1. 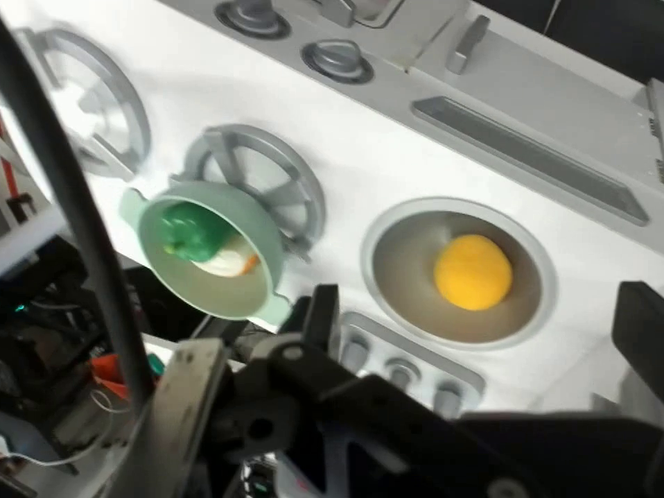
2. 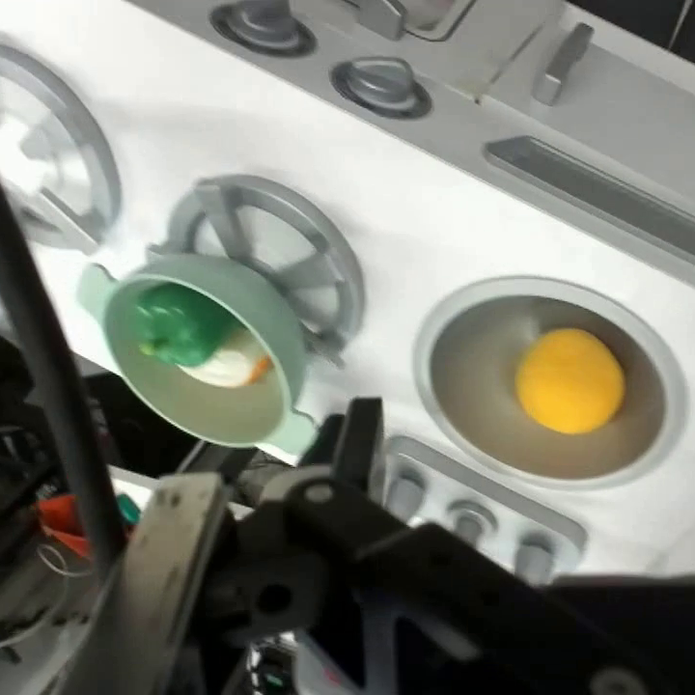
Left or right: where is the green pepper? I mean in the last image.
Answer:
Left
